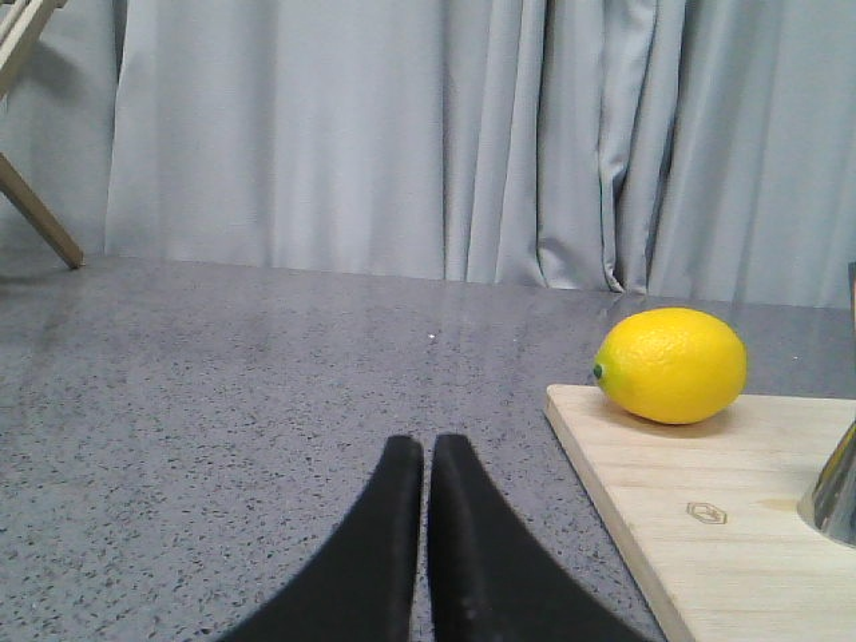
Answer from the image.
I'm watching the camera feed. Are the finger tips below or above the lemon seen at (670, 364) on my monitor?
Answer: Below.
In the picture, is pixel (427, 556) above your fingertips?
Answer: No.
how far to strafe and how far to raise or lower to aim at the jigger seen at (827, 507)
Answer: 7.0 inches to the right and 4.6 inches down.
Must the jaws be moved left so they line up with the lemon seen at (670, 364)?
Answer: no
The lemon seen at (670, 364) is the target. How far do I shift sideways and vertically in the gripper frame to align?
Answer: 5.2 inches to the right and 3.4 inches down.
